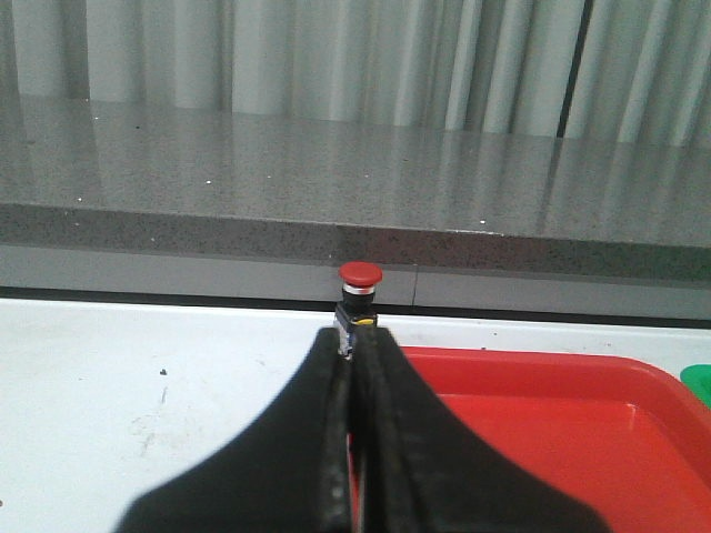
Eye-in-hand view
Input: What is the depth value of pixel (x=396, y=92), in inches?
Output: approximately 44.5 inches
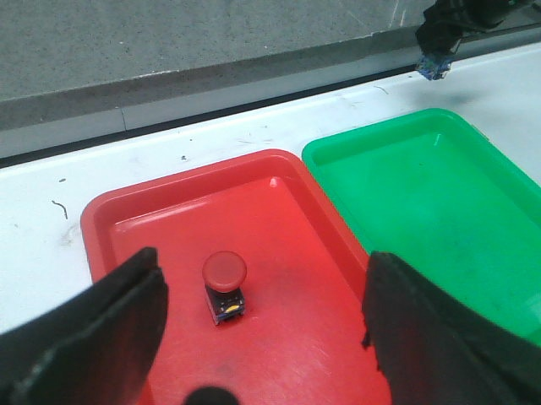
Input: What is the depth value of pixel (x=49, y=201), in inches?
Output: approximately 19.0 inches
